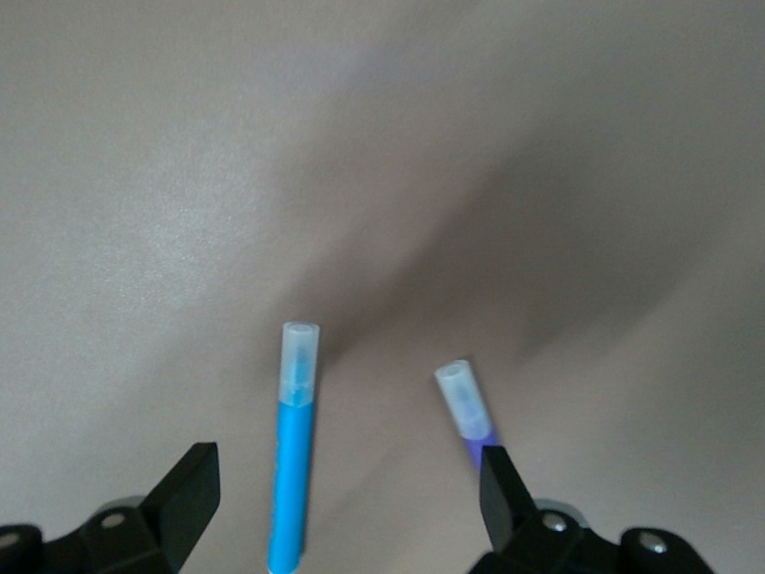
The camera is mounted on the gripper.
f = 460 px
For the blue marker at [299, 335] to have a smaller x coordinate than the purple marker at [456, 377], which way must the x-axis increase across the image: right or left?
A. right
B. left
A. right
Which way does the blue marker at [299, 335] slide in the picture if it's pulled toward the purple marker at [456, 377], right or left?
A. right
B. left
A. right
